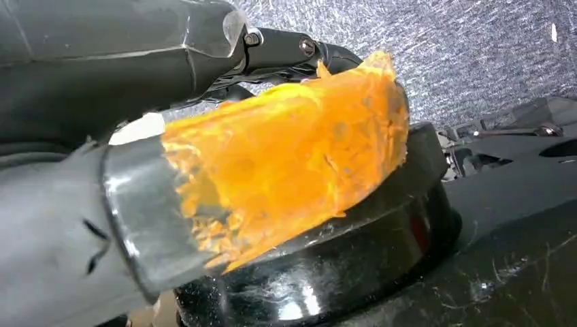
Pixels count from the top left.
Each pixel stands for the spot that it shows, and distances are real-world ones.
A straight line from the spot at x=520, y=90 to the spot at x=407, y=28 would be 8 inches long.
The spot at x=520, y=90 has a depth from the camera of 17 inches.
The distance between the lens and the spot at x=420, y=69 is 21 inches.
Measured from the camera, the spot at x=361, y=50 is 23 inches away.
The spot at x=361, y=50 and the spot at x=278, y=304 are 24 inches apart.
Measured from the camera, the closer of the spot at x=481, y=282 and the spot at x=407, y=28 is the spot at x=481, y=282.
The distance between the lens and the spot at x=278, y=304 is 3 inches.
